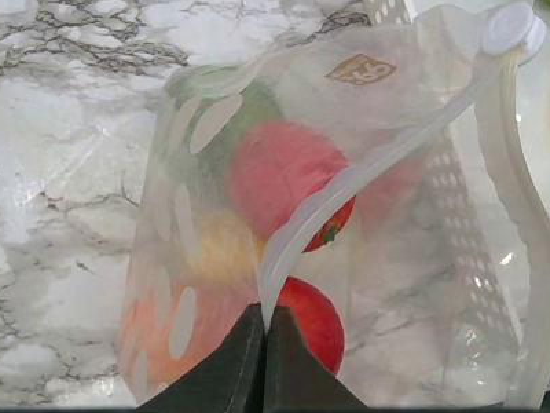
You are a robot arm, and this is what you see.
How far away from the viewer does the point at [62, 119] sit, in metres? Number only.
0.371

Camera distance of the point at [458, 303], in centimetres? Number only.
40.4

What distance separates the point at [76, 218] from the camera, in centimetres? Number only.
37.2

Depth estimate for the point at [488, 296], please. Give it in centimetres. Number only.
35.1

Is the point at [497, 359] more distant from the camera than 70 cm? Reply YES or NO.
NO

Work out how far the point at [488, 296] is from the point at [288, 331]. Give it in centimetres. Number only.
27.4

